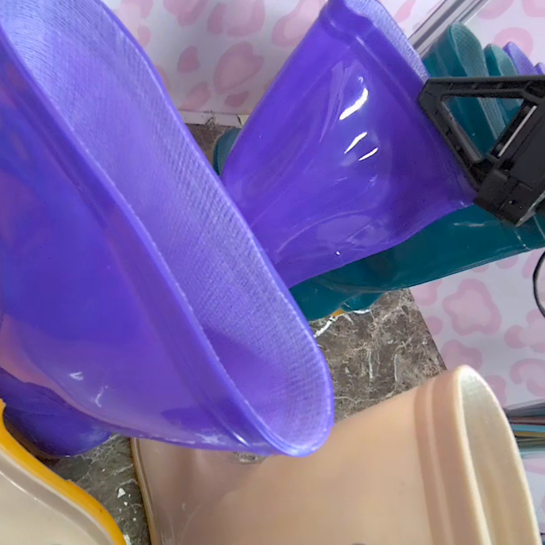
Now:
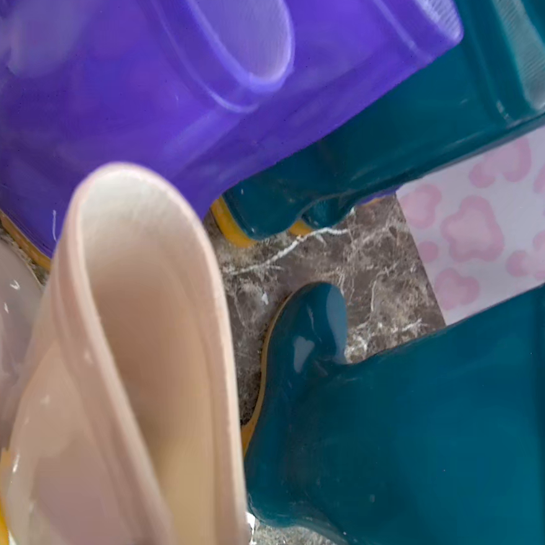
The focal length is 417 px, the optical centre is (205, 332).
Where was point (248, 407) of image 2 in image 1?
hidden
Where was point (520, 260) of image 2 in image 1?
[517, 333]
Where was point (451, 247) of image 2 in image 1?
[454, 322]
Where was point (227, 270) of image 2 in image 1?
hidden
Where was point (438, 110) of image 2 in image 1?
[474, 235]
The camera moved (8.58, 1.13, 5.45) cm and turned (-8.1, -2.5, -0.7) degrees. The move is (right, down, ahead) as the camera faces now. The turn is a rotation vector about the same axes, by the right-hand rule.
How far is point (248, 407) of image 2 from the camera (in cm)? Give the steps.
In image 1: hidden, so can't triangulate
Estimated depth ≈ 42.1 cm
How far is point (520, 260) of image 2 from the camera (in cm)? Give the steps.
In image 1: (517, 333)
Lens distortion: small
Corrected for the turn = (517, 333) rotated by (8.1, 2.5, 0.7) degrees = (550, 277)
Disparity in x = 550 − 520 = 30 px
Pixels from centre = 550 − 205 = 345 px
Depth = (focal length × move right − pixels from centre × move ahead) ÷ disparity = (417 × 8.58 − 345 × 5.45) ÷ 30 = (3577.86 − 1880.25) ÷ 30 = 1697.61 ÷ 30 = 56.6 cm
